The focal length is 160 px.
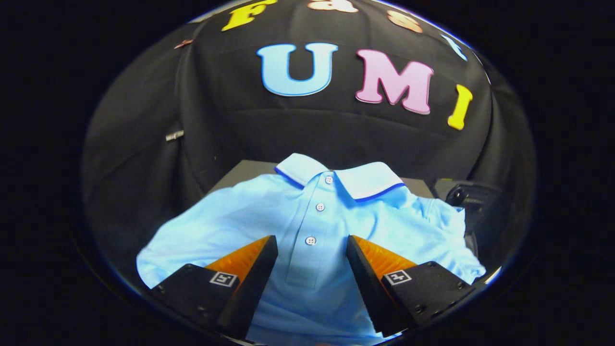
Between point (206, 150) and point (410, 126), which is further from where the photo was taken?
point (206, 150)

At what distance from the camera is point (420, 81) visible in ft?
1.392

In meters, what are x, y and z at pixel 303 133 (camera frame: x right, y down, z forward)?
(-0.033, -0.222, 0.641)

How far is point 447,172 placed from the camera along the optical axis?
707mm

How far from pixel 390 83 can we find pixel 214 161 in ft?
3.048

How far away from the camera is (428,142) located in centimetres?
61.3

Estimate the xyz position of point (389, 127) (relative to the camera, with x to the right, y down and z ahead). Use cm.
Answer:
(34.1, -26.4, 59.6)

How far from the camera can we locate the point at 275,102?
1.795 ft

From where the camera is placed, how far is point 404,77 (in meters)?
0.430

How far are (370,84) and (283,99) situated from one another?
0.360m

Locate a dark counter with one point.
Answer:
(249, 169)

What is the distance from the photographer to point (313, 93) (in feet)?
1.733

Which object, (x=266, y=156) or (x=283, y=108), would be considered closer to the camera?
(x=283, y=108)

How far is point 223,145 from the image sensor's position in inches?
26.29

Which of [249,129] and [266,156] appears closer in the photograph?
[249,129]

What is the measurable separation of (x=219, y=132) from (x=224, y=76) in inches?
12.29

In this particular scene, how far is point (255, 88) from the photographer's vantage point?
50.2 centimetres

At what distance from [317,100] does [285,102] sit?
126 millimetres
